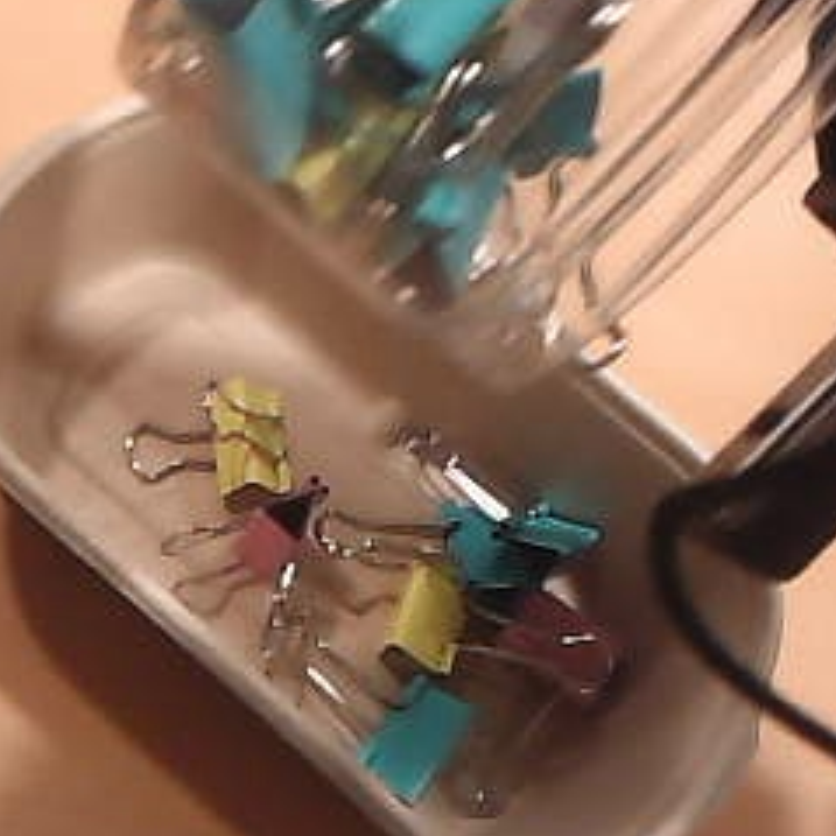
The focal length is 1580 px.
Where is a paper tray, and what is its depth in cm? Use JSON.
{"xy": [117, 274], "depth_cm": 37.8}
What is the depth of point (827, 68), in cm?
17.6
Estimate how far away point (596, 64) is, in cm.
17.9
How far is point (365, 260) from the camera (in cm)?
19.3
